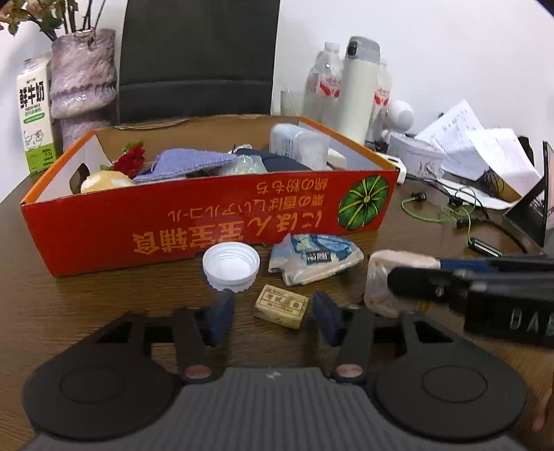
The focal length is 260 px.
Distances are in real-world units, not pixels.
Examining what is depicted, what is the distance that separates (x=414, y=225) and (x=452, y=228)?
6.9 centimetres

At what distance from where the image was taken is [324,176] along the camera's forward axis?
0.193 meters

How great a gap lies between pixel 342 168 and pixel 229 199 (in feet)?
0.603

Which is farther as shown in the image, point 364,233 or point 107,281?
point 364,233

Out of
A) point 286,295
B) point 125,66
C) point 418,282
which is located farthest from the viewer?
point 125,66

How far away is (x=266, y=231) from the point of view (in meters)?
0.207

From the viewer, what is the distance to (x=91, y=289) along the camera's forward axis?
0.157 metres

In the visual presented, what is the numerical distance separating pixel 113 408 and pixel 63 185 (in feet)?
0.761

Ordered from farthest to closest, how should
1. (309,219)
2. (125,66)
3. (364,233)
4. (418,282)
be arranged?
1. (125,66)
2. (364,233)
3. (309,219)
4. (418,282)

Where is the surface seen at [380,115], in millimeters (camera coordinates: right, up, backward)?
(244, 273, -524)

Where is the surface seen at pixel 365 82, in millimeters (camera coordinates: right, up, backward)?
(155, 259, -373)

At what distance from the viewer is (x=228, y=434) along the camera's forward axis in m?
0.039

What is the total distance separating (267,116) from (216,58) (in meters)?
0.131

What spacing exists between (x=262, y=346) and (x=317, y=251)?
8.7cm

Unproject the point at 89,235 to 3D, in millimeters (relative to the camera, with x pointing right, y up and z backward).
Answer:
(-131, -2, -147)

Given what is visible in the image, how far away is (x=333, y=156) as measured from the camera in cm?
31.9

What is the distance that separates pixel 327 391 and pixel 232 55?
43.1cm

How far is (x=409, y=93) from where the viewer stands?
0.539 m

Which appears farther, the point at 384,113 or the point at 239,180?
the point at 384,113

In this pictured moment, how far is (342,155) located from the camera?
305 mm

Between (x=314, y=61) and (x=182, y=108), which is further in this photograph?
(x=314, y=61)

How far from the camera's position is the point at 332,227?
0.764 ft

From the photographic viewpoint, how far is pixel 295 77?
47.7 centimetres
